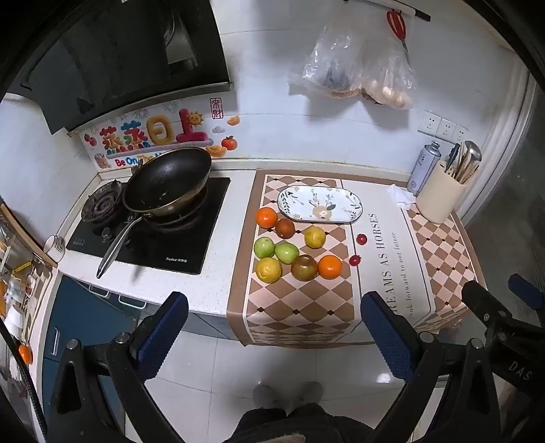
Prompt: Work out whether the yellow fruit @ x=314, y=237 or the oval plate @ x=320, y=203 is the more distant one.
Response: the oval plate

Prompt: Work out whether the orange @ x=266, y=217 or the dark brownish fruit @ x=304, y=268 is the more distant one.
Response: the orange

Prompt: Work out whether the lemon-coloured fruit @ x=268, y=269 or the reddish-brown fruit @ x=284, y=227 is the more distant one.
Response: the reddish-brown fruit

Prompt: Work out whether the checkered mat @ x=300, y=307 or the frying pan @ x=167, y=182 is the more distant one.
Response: the frying pan

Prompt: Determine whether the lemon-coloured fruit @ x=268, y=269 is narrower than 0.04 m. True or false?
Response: false

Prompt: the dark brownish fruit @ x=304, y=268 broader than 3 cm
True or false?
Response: true

